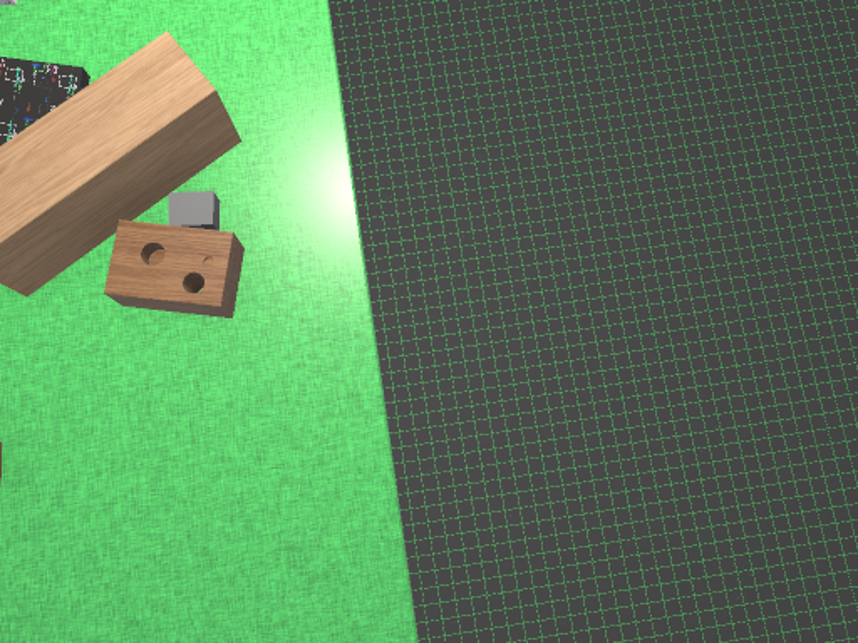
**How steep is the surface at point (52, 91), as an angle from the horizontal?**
About 12 degrees.

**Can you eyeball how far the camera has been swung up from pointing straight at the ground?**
About 12 degrees.

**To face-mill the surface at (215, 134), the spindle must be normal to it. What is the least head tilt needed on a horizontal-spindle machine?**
About 0 degrees.

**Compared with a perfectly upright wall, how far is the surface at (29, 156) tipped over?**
About 90 degrees.

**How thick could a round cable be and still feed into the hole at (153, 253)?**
About 22 mm.

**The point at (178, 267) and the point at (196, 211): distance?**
About 67 mm.

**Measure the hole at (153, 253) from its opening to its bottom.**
About 21 mm.

